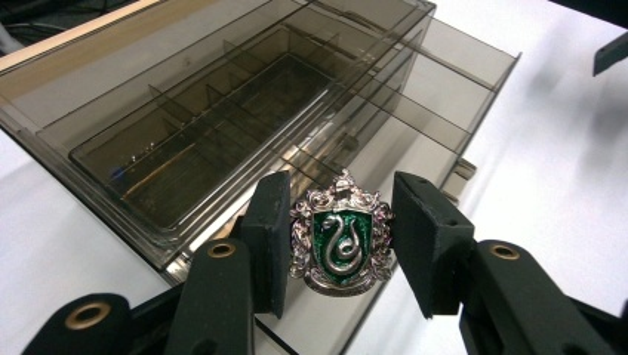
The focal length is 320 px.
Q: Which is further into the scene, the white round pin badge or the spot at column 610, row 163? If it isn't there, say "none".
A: none
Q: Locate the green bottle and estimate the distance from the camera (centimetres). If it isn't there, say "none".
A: none
